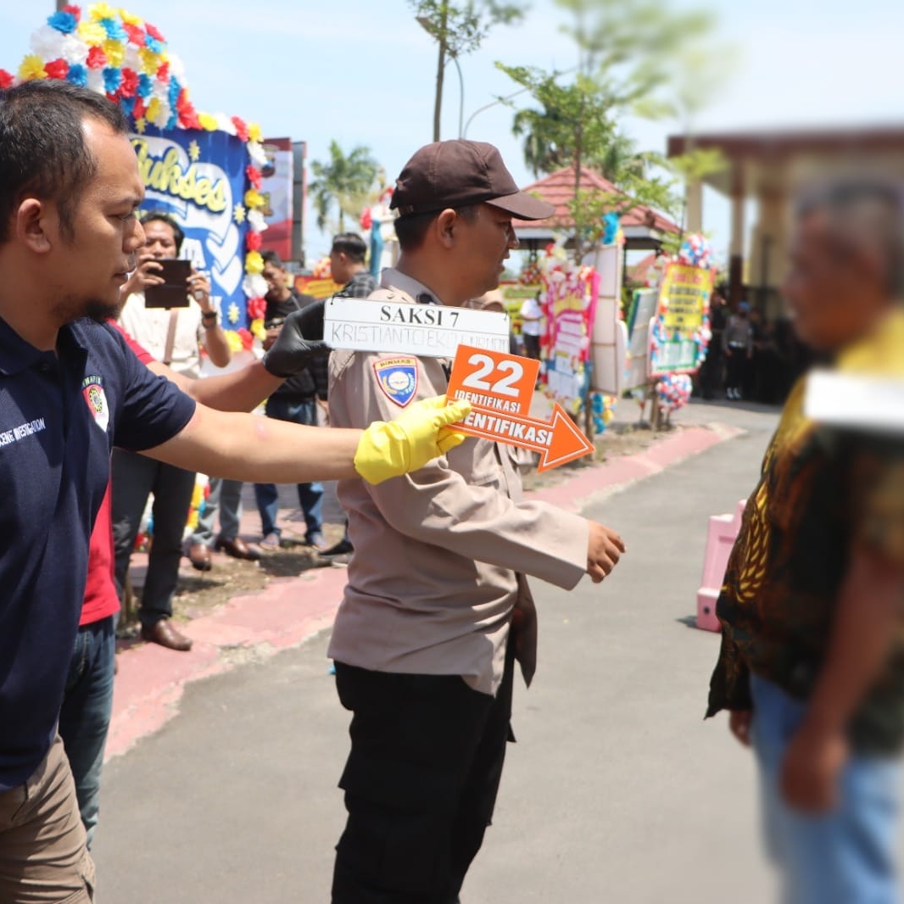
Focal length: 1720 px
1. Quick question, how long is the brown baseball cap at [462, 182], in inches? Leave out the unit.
11
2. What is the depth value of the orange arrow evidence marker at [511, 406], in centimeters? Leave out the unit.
265
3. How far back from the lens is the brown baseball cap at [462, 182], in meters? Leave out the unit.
2.93
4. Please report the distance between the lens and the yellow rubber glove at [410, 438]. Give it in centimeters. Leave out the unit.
278
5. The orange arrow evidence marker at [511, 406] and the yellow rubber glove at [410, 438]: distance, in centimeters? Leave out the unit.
21
